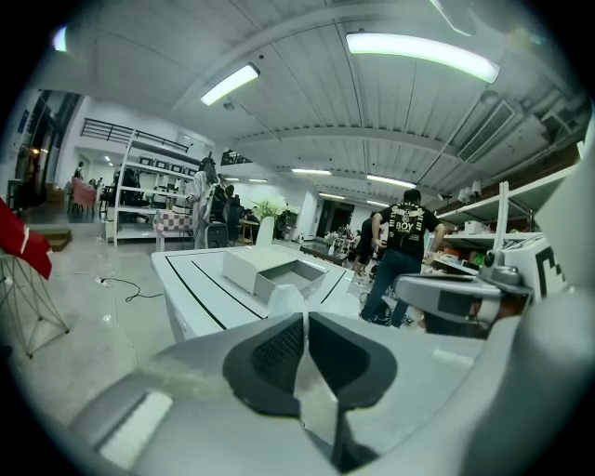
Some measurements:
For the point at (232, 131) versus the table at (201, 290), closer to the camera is the table at (201, 290).
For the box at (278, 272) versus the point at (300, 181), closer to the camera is the box at (278, 272).
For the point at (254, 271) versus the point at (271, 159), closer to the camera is the point at (254, 271).
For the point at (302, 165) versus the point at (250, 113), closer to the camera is the point at (250, 113).
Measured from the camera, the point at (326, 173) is 3.28 m away.
